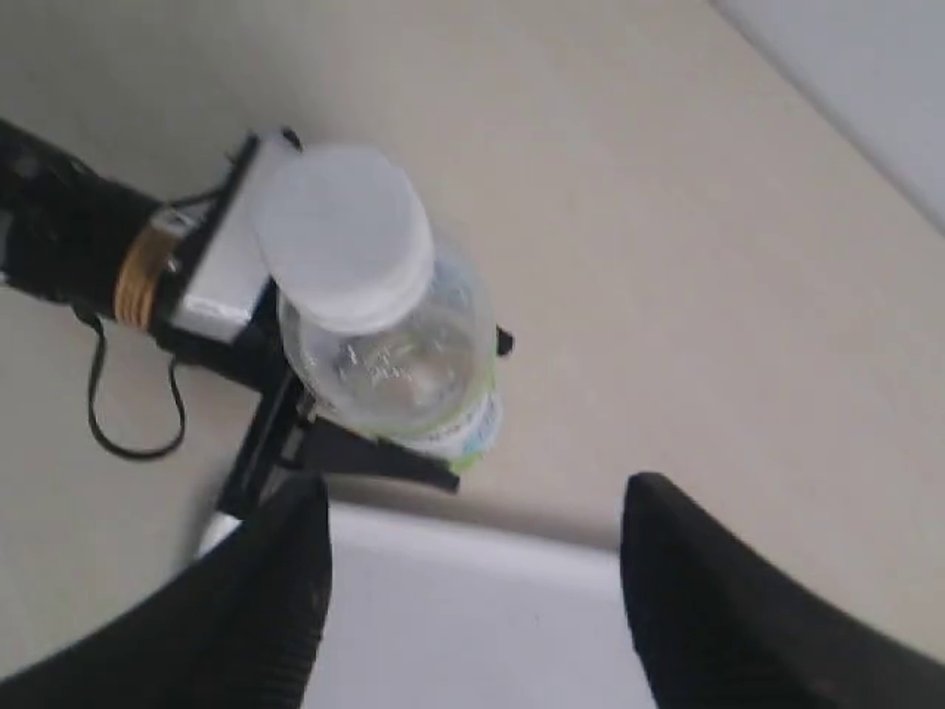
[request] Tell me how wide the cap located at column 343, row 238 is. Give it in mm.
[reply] 37mm
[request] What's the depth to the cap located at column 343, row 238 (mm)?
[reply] 162mm
